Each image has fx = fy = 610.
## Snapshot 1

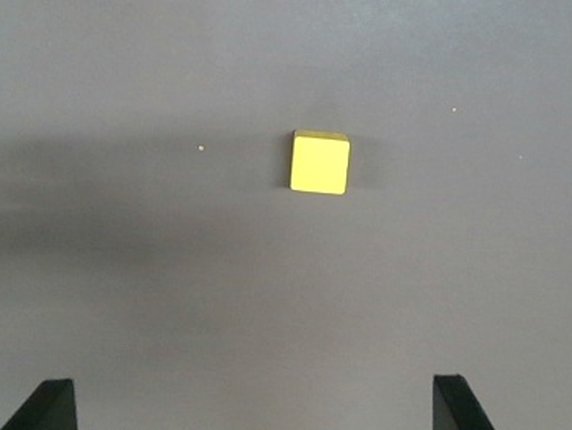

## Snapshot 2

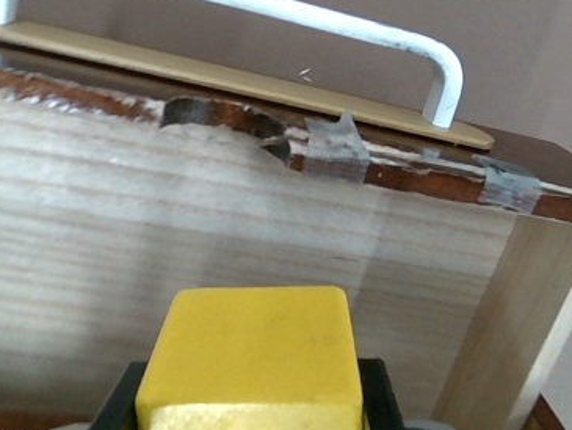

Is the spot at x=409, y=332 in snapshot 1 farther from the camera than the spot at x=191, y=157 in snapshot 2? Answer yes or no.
Yes.

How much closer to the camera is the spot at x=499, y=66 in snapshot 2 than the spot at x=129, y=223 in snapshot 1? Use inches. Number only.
9.3

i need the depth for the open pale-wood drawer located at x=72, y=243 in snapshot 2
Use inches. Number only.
10.2

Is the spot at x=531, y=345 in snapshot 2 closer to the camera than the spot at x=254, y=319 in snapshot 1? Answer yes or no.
Yes.

